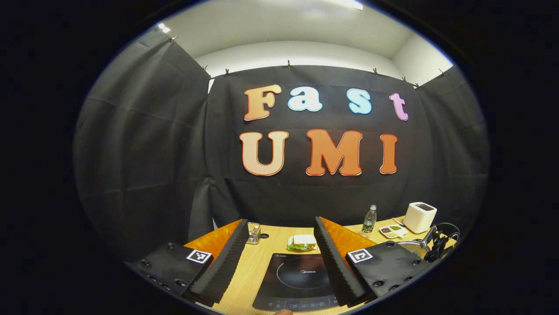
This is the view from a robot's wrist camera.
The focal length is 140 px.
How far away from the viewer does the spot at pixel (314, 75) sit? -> 96.8 cm
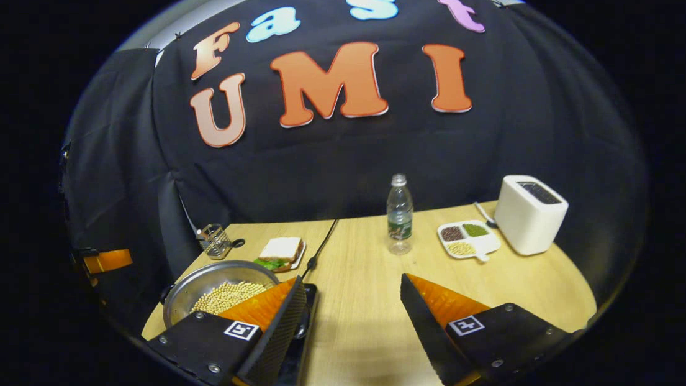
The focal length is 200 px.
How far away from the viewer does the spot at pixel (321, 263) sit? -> 49.1 cm
